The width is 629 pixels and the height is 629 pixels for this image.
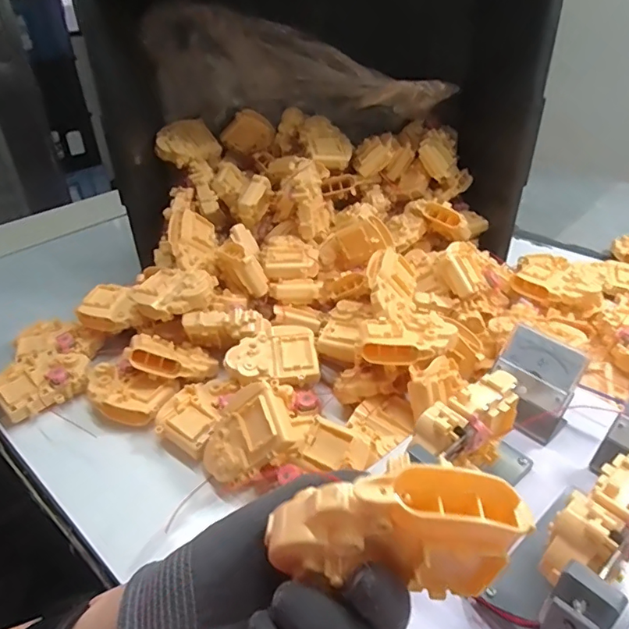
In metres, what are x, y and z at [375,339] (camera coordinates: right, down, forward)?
(0.059, 0.025, 0.477)

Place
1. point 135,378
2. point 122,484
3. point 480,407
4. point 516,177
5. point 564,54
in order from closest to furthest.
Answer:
point 480,407, point 122,484, point 135,378, point 516,177, point 564,54

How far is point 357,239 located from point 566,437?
1.078 ft

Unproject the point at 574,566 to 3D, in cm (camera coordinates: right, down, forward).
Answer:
(12.7, 12.3, 24.0)

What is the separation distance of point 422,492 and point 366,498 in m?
0.027

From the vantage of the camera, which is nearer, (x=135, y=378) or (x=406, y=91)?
(x=135, y=378)

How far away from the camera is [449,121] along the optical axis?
32.24 inches

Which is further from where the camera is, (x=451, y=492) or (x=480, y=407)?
(x=480, y=407)

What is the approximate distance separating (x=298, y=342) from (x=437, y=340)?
5.85 inches

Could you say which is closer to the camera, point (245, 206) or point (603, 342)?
point (603, 342)

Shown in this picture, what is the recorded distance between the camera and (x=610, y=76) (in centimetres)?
224.6

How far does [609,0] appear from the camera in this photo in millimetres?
2118

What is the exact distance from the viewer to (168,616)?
0.205m

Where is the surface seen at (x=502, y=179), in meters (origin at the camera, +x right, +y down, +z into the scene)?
(0.266, -0.191, 0.698)

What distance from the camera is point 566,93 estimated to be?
92.38 inches

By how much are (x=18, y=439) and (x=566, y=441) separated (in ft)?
1.725

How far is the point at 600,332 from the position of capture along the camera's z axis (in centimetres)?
56.7

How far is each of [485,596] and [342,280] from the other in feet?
1.218

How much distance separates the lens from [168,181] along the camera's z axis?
0.735m

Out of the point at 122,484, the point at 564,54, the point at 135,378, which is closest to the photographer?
the point at 122,484

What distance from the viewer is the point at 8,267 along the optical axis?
2.592ft

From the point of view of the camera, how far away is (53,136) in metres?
1.775

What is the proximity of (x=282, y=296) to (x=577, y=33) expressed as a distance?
2.389 meters
